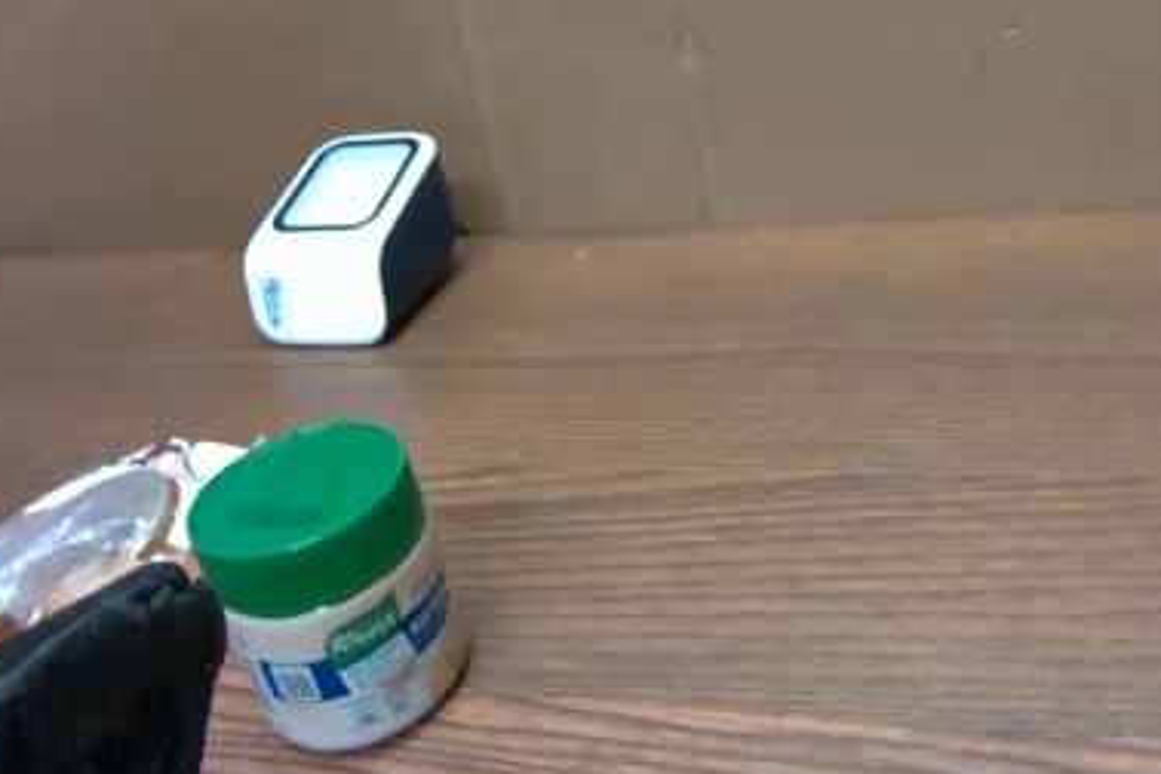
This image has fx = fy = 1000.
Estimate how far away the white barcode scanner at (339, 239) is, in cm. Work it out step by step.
Actual size ≈ 11.5 cm
Endpoints: (253, 239), (453, 239)
Apparent size = 453 - 253 = 200 px
Distance from the camera = focal length · actual size / apparent size = 1000 · 11.5 / 200 = 57.5 cm
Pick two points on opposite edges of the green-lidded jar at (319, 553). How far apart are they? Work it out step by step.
Actual size ≈ 10.0 cm
Endpoints: (275, 439), (389, 734)
Apparent size = √((389 - 275)² + (734 - 439)²) = 316 px
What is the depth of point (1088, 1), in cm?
55.8
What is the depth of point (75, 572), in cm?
36.7
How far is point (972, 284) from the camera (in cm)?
54.6
